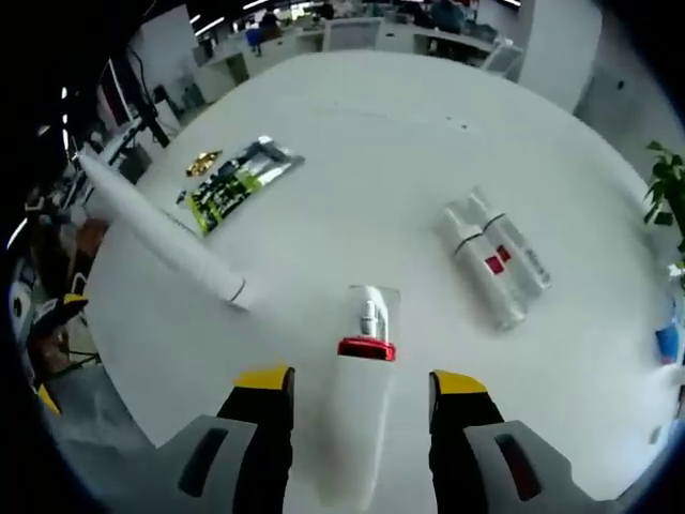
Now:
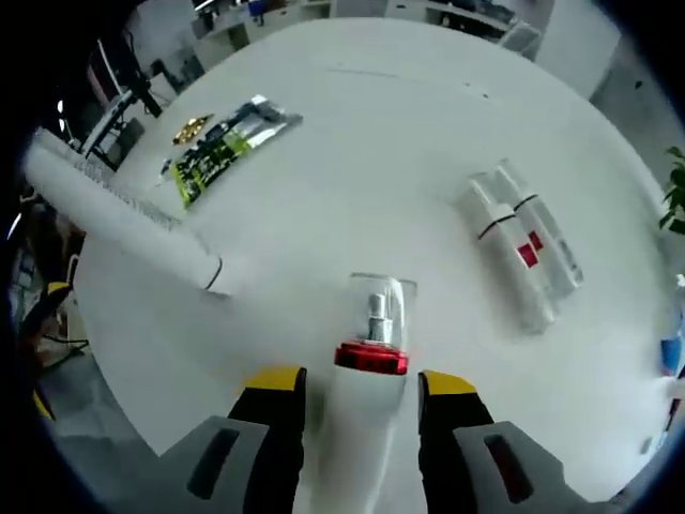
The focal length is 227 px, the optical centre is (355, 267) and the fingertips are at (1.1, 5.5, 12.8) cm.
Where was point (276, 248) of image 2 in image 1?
[287, 270]
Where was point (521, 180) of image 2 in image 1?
[489, 204]
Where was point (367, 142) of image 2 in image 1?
[360, 180]
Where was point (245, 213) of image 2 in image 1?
[260, 241]
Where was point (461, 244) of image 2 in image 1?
[439, 261]
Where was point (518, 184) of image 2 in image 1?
[487, 207]
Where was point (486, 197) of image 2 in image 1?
[457, 221]
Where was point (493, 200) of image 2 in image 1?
[464, 223]
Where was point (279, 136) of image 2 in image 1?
[286, 175]
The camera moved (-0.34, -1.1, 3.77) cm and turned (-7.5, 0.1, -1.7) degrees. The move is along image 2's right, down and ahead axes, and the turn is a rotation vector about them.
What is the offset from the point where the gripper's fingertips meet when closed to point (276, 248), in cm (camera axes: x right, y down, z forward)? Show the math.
Match in image 1: (287, 270)
Lens distortion: too large to triangulate
Depth ~ 16.2 cm
Right of the camera ~ -5.9 cm
Down from the camera ~ -1.4 cm
From the fingertips = (right, down, depth) - fingertips = (-5.9, -1.4, 16.2) - (1.1, 5.5, 12.8) = (-7.0, -6.9, 3.4) cm
If I closed now, would that point be between the fingertips? no
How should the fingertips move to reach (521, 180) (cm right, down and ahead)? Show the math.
Match in image 1: (489, 204)
Lens distortion: too large to triangulate
Depth ~ 13.9 cm
Right of the camera ~ 13.6 cm
Down from the camera ~ -7.2 cm
From the fingertips = (right, down, depth) - fingertips = (13.6, -7.2, 13.9) - (1.1, 5.5, 12.8) = (12.5, -12.7, 1.1) cm
If I closed now, would that point be between the fingertips? no
